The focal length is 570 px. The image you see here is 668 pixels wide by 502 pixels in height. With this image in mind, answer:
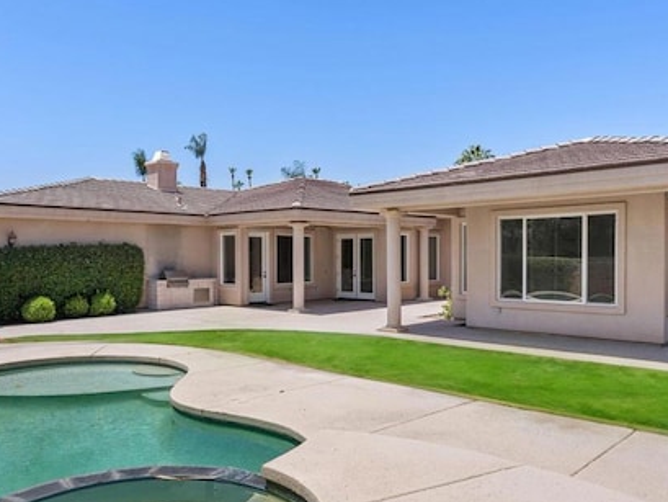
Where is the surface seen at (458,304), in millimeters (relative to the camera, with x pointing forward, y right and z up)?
(17949, 3831, -1680)

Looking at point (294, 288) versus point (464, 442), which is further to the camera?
point (294, 288)

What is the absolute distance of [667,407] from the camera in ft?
27.7

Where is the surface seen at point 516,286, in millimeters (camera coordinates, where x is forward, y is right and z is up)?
(15618, 4893, -972)

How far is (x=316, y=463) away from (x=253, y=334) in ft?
32.6

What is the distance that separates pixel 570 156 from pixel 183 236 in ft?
50.7

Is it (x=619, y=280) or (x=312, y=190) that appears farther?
(x=312, y=190)

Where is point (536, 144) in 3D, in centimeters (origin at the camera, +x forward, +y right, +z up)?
(1686, 582, 306)

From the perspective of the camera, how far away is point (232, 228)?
78.0ft

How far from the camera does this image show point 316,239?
1003 inches

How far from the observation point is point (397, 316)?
16.2 metres

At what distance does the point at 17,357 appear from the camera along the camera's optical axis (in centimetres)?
1237

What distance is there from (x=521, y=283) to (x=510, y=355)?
366 cm

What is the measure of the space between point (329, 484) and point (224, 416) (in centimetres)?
321

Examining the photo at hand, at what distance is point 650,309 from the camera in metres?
13.5

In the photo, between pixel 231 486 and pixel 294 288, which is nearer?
pixel 231 486

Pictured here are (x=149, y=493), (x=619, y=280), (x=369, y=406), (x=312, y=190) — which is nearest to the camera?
(x=149, y=493)

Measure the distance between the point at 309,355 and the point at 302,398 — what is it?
3.60 m

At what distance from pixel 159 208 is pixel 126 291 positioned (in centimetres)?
380

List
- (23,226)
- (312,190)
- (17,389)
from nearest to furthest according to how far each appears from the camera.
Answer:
(17,389) < (23,226) < (312,190)

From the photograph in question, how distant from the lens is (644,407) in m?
8.44

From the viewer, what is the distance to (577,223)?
14.4 meters

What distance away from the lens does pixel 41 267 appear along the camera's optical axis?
19.1 m
